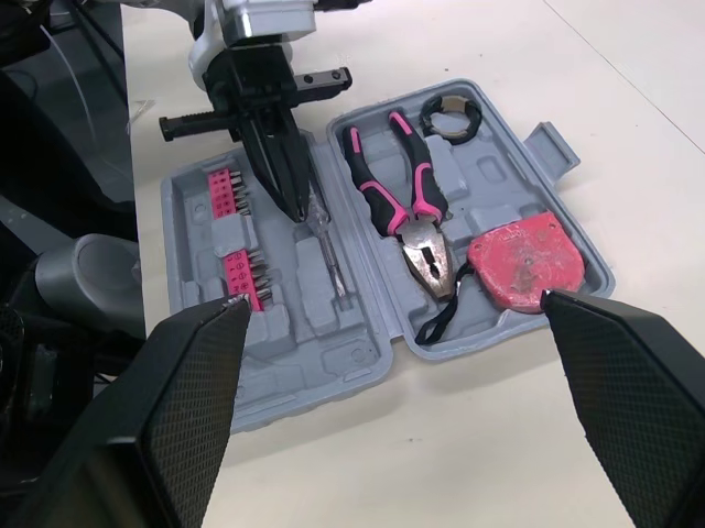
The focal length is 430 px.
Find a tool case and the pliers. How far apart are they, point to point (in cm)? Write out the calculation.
Tool case: pixel (314, 352), depth ~ 24.7 cm
Pliers: pixel (426, 252), depth ~ 26.0 cm
Offset across the image ~ 8.8 cm
Depth offset = 26.0 - 24.7 = 1.3 cm
Total distance = sqrt(offset across the image**2 + depth offset**2) = sqrt(8.8**2 + 1.3**2) = 8.9 cm
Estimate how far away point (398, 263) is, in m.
0.261
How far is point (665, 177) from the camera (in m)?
0.281
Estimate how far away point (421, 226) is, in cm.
27.0
